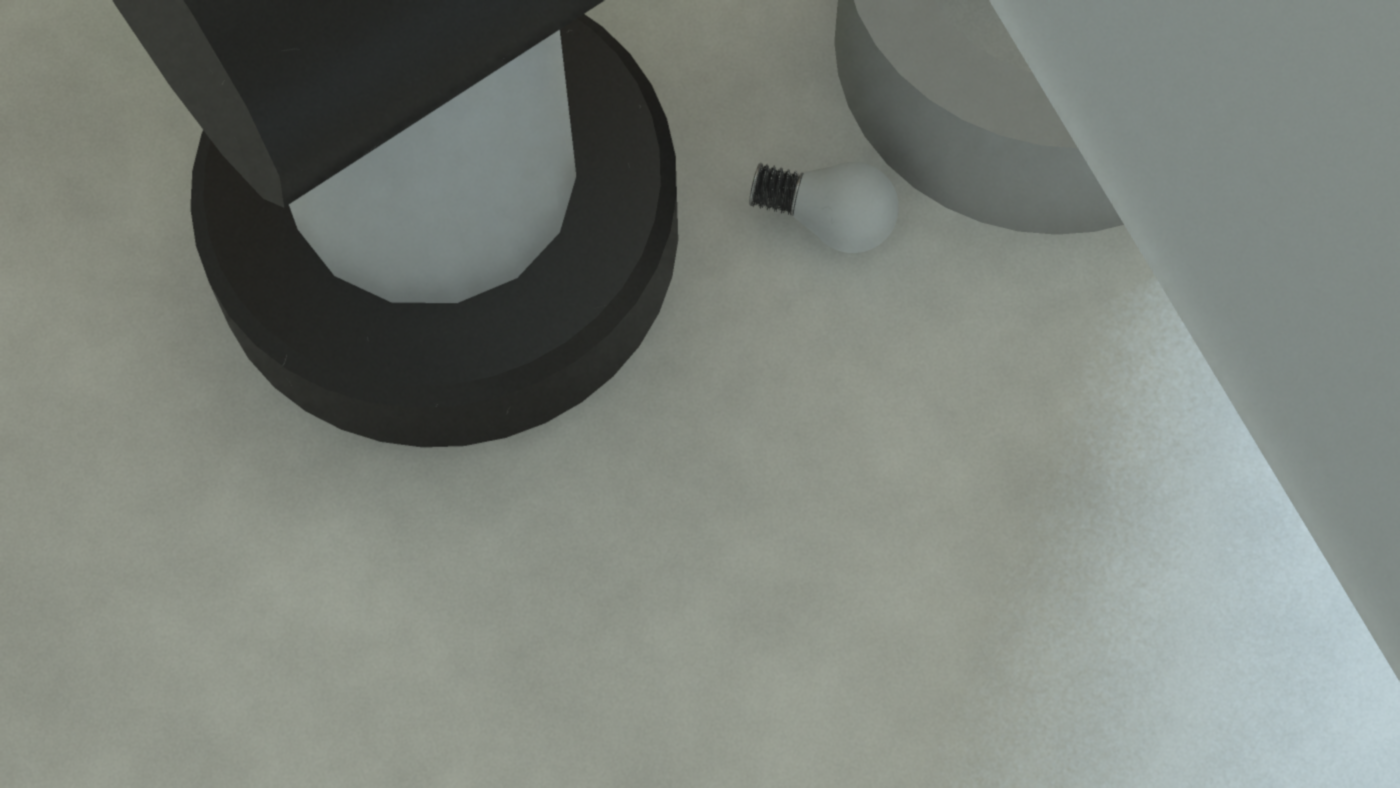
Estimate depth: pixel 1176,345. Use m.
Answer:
Maybe 0.627 metres.
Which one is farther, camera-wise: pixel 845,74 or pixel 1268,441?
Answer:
That would be pixel 845,74.
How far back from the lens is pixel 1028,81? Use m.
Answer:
About 0.602 metres from the camera.
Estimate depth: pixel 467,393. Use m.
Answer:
Around 0.588 metres.
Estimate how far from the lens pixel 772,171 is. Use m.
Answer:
The camera is 0.630 metres from pixel 772,171.
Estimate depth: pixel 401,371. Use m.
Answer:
I'd estimate 0.588 metres.
